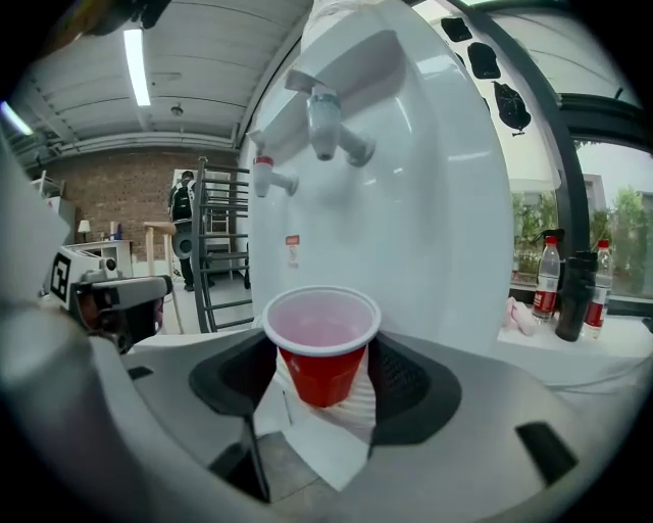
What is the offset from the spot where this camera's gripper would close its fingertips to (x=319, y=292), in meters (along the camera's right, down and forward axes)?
(0.002, -0.030, -0.006)

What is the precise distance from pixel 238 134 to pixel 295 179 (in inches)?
131.54

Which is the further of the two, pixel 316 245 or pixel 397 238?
pixel 316 245

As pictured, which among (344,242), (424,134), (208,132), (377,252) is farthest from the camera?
(208,132)

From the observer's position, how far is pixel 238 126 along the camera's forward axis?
2087 mm

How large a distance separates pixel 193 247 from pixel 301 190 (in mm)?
394

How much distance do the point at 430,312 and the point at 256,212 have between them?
28.8cm

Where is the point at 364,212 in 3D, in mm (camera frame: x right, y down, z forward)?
(30, -36, 119)

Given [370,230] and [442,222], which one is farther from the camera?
[370,230]

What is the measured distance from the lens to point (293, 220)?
195mm

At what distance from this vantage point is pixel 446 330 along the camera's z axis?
0.073m

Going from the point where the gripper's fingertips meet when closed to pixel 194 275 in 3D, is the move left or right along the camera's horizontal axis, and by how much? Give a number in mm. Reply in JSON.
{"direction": "left", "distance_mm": 358}

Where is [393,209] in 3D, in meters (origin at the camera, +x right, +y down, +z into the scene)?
(0.046, -0.033, 0.100)

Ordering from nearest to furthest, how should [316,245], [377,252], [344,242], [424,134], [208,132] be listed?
[424,134], [377,252], [344,242], [316,245], [208,132]

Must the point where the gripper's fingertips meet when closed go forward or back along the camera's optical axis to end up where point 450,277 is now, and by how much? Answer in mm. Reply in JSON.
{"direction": "back", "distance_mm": 35}

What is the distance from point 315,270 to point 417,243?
109 millimetres

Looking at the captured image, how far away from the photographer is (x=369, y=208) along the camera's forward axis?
115 millimetres

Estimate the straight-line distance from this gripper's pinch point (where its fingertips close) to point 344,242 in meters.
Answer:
0.077

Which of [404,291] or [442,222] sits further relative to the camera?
[404,291]

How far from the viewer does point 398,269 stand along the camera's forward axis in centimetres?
10.1

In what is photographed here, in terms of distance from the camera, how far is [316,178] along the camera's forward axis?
0.520 feet

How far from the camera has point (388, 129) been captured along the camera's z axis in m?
0.093

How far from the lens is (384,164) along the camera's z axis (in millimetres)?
102

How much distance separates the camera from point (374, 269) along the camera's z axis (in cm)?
11.5

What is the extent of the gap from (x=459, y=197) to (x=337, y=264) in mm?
108

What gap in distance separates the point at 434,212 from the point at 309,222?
0.413 feet

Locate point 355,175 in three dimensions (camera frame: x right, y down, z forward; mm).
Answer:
(25, -71, 122)
